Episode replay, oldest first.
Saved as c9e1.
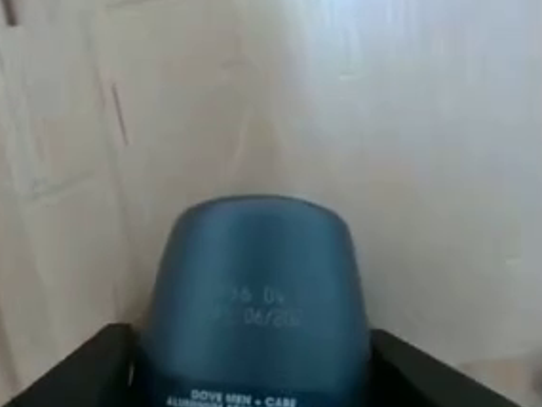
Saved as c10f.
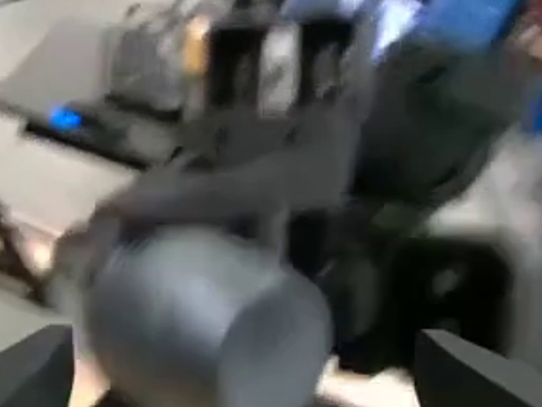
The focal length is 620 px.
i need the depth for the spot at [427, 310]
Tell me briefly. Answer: 21.0 cm, roughly.
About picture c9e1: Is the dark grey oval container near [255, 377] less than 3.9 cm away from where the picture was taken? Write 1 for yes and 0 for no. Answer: 0
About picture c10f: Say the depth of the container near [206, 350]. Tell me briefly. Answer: It's roughly 11.3 cm from the lens.
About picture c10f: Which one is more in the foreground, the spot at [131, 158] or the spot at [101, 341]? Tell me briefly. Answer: The spot at [101, 341] is nearer the lens.
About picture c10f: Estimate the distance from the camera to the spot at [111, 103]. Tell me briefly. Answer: Approximately 114.7 cm.
